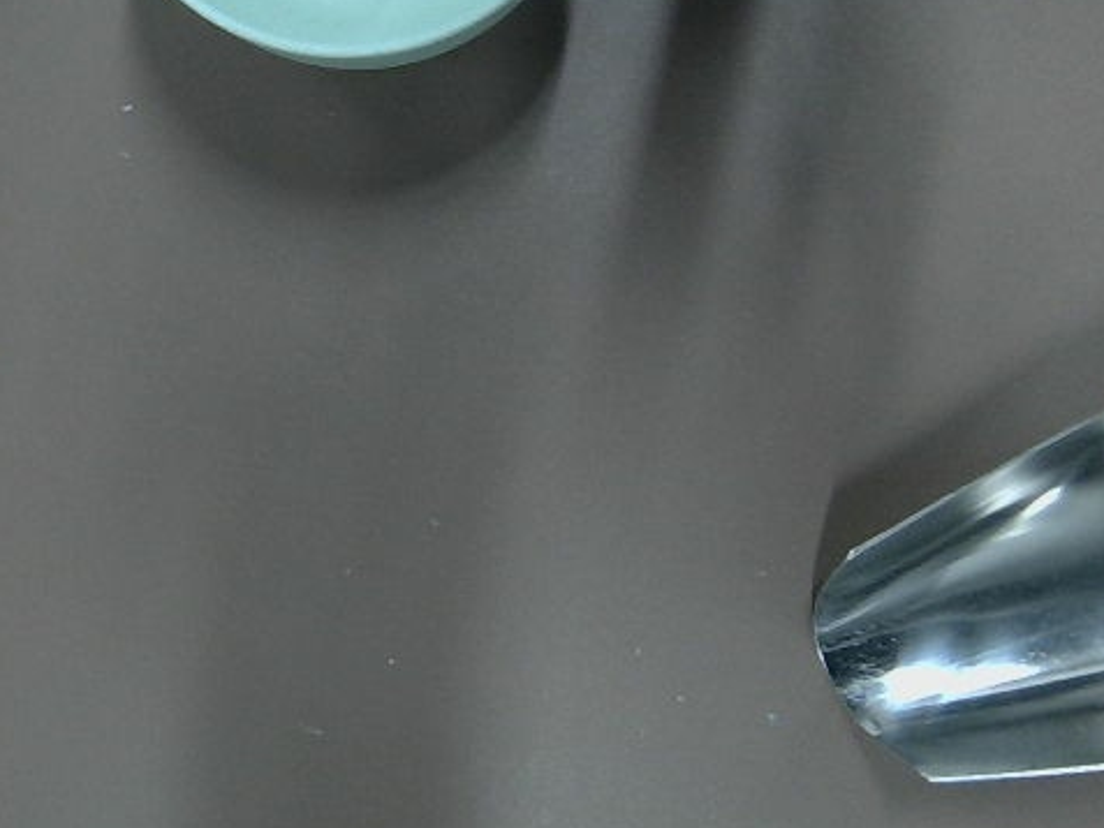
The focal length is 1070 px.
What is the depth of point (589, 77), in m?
0.321
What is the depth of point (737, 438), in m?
0.318
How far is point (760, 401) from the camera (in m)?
0.318
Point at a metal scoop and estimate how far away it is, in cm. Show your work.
Location: (1024, 634)
Opposite edges: (1002, 465), (1028, 776)
Apparent size = √((1028 - 1002)² + (776 - 465)²) = 312 px
True size ≈ 8.9 cm
Depth = focal length × true size / apparent size = 1070 × 8.9 / 312 = 30.5 cm
